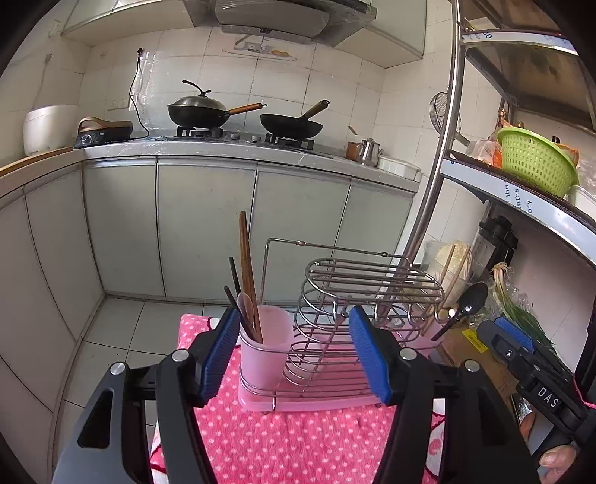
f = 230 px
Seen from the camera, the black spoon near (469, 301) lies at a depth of 24 cm.
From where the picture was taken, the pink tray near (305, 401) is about 28 cm away.
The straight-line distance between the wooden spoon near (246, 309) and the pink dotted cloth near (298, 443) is 22 cm.
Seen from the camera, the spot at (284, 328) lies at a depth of 24 cm.
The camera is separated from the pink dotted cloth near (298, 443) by 25 cm.
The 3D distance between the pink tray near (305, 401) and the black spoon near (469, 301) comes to 27 cm.
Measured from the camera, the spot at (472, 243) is 59 cm away.
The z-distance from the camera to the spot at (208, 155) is 74 cm.
